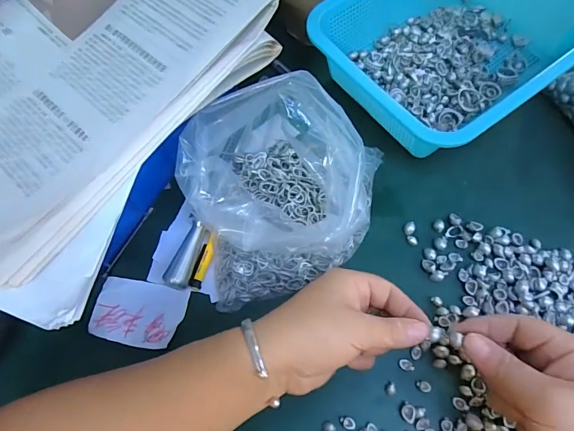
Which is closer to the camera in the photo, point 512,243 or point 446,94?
point 512,243

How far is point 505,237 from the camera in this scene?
34.7cm

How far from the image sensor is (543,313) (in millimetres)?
316

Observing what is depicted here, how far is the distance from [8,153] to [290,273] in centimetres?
22.9

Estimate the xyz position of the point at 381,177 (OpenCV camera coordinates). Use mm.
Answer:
(92, -37, 378)

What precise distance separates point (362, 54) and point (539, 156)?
0.701 ft

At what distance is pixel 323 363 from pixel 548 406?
12.4cm

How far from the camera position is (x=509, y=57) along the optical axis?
1.394ft

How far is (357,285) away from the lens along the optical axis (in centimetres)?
26.5

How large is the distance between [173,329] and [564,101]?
437 mm

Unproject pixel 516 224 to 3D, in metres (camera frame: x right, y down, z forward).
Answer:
(0.211, 0.008, 0.357)

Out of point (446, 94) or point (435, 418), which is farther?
point (446, 94)

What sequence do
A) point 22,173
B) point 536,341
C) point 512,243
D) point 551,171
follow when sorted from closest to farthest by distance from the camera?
point 536,341 → point 22,173 → point 512,243 → point 551,171

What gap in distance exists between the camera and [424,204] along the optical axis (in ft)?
1.196

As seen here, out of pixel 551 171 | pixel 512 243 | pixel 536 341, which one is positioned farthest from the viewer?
pixel 551 171

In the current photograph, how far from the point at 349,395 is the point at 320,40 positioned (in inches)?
12.08

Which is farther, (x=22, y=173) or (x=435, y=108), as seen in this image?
(x=435, y=108)

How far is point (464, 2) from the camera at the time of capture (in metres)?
0.457

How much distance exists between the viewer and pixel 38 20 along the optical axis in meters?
0.311

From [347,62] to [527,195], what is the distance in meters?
0.218

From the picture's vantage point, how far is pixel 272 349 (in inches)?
9.28

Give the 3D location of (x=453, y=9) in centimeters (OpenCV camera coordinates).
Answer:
(19.3, -23.9, 45.0)

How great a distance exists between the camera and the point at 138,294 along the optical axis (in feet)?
1.100
